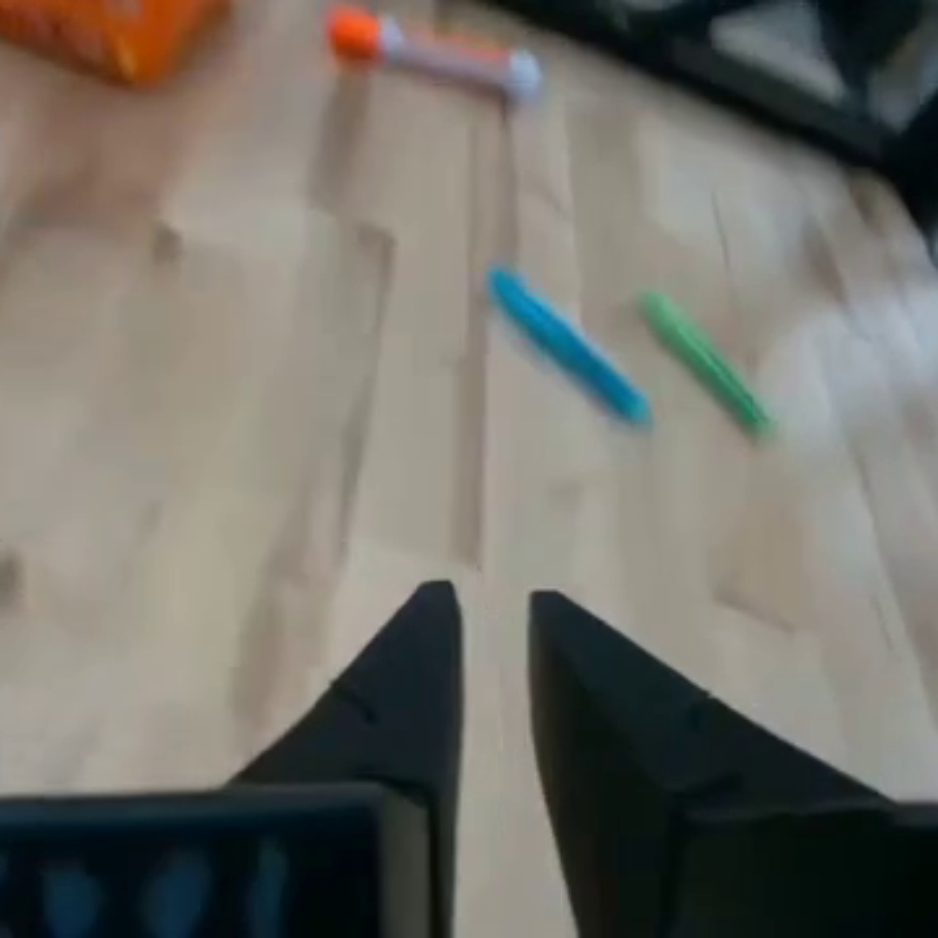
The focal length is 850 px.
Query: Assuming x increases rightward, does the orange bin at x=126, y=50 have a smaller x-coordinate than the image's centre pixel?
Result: Yes
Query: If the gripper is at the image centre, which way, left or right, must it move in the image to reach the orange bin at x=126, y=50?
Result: Left
